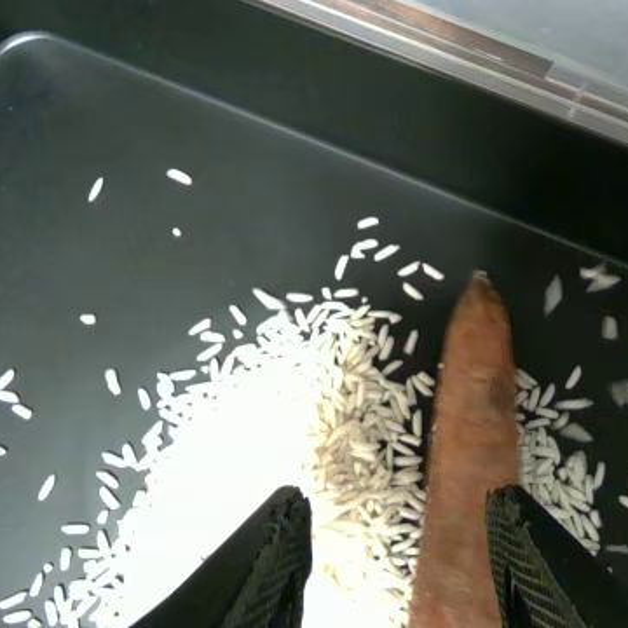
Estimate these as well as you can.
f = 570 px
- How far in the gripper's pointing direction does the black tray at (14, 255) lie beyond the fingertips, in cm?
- 7.3 cm
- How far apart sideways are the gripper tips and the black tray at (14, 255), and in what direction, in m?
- Left: 0.102 m
